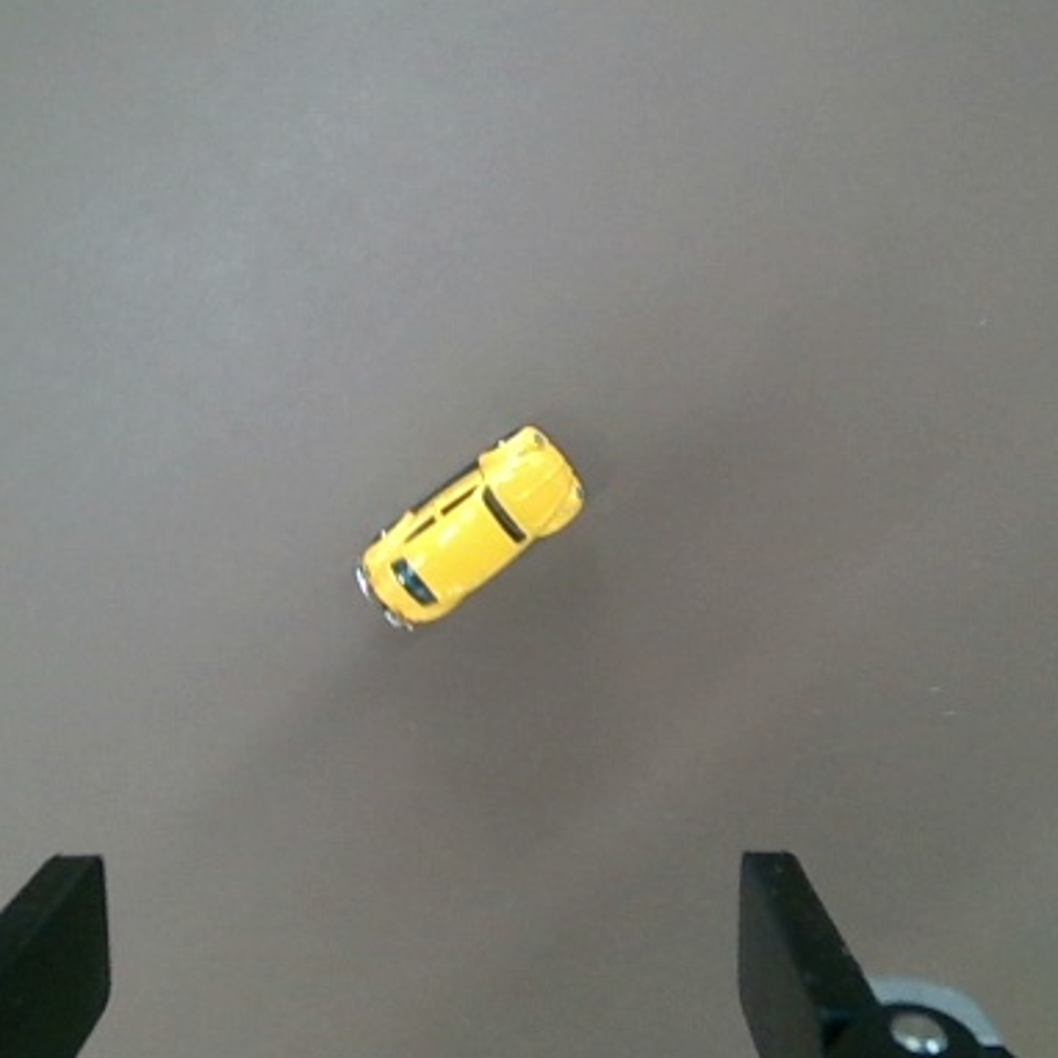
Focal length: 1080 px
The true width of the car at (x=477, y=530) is 4.5cm.
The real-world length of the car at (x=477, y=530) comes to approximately 10.9cm.
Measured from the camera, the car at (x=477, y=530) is 47.7cm away.
